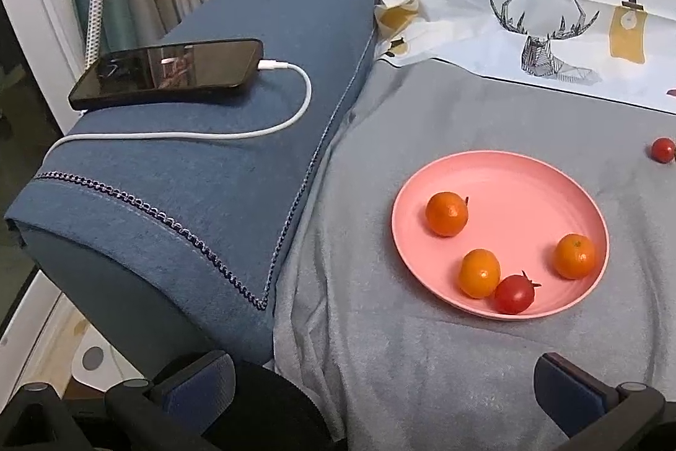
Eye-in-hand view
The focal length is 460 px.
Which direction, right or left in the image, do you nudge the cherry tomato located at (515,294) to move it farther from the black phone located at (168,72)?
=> right
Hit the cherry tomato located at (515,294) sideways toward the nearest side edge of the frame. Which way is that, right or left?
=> right
